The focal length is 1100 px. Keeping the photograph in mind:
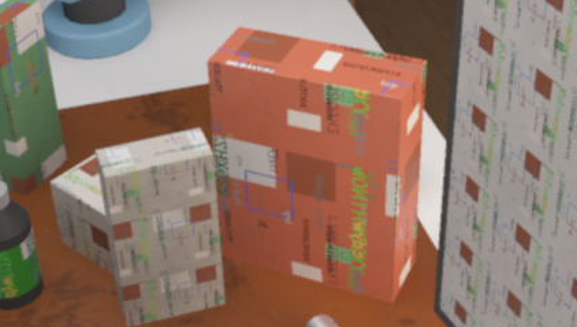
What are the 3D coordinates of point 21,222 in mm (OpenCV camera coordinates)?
(-237, 52, 962)

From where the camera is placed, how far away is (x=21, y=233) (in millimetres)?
959

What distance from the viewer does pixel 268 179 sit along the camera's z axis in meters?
0.972

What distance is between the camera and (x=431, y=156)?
1.176 meters

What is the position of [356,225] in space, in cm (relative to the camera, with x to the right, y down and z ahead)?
(5.8, 5.3, 96.0)

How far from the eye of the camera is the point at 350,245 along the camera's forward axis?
0.976 meters

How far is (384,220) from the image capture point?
0.945 meters

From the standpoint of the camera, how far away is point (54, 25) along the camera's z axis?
136.3cm

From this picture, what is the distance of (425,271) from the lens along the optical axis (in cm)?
103.0

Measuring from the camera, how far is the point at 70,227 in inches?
41.23

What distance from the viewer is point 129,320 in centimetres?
97.1
